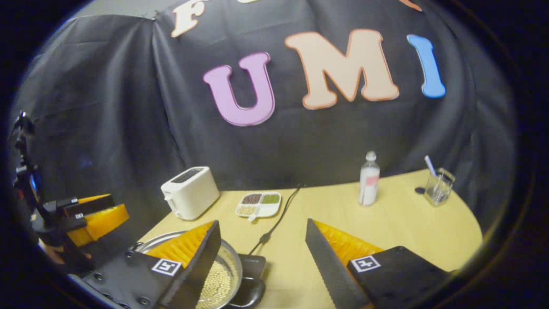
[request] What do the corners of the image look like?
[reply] The corners of the image are dark, as if seen through a round wide-angle lens.
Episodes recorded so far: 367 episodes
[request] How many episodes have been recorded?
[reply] So far, 367 episodes have been recorded.
[request] distance from camera to the spot at <254, 262> in cm?
[reply] approx. 28 centimetres
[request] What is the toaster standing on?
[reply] The toaster is standing on the table.
[request] what is distance of the bottle at <368, 178> to the camera
I need it in cm.
[reply] approx. 44 centimetres
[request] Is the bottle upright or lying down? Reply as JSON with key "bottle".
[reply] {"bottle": "upright"}
[request] How far back from the lens is the white toaster at <189, 185> in cm?
[reply] approx. 49 centimetres
